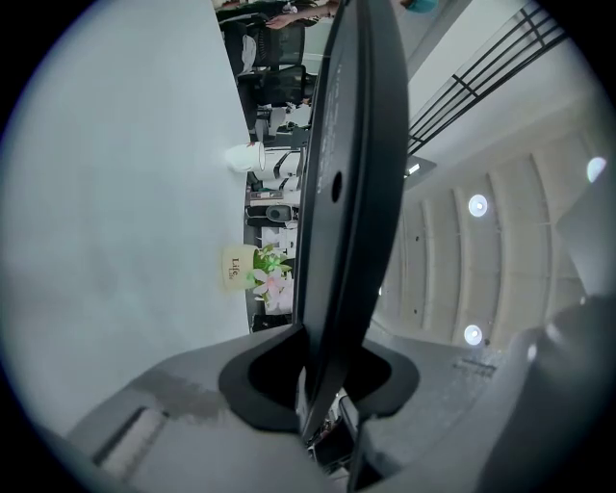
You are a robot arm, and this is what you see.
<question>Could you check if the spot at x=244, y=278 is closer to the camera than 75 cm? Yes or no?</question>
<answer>yes</answer>
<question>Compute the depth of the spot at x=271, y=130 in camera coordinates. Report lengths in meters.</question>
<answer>I'd say 1.612 m.</answer>
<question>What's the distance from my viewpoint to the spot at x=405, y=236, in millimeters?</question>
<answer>5125 mm.</answer>
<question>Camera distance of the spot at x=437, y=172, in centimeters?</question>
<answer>The spot at x=437, y=172 sits about 278.4 cm away.</answer>
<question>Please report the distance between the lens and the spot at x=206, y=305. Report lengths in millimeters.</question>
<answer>About 230 mm from the camera.</answer>
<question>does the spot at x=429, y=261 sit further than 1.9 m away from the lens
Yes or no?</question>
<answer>yes</answer>
